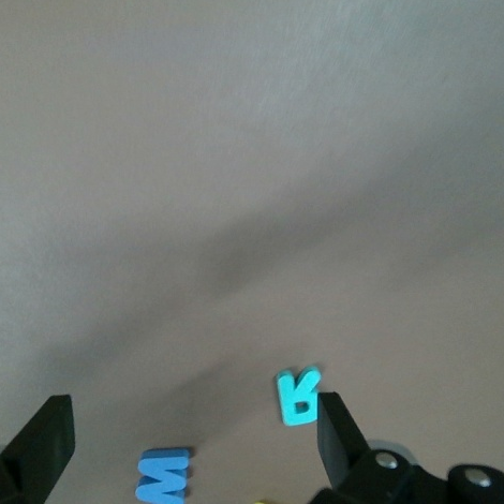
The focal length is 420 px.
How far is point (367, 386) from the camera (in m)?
0.260
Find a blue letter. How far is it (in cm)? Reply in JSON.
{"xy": [298, 397], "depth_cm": 25.3}
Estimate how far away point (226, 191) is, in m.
0.237
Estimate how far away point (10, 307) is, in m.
0.248
